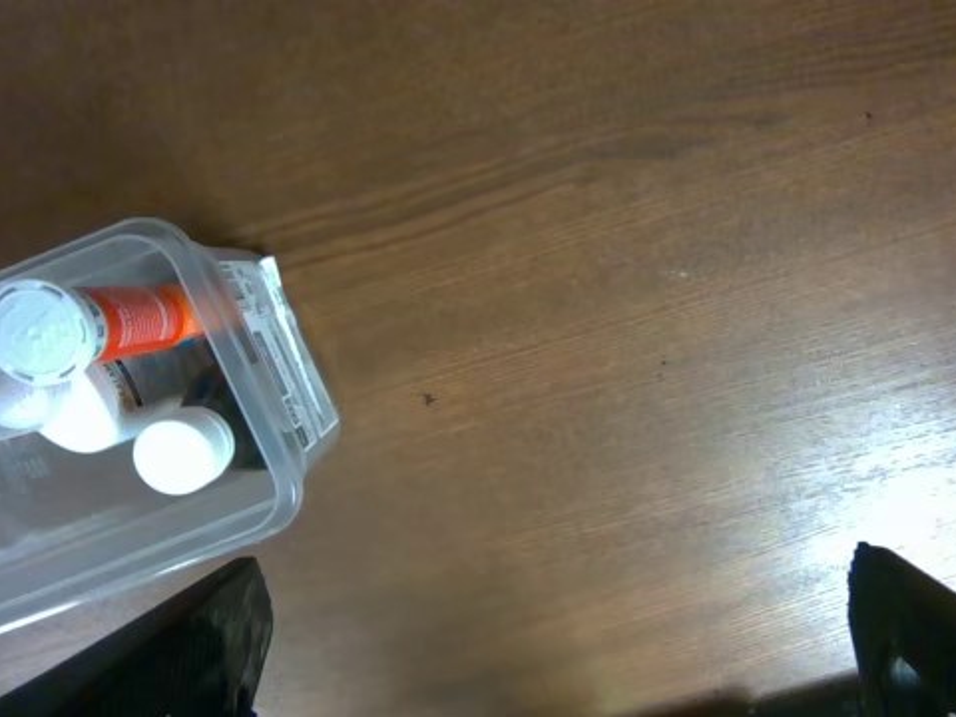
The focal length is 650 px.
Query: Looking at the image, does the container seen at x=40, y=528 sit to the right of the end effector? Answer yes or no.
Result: No
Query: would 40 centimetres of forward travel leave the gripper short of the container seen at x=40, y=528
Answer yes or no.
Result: No
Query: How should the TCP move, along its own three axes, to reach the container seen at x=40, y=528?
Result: Left 28.5 centimetres, down 17.2 centimetres, forward 22.0 centimetres
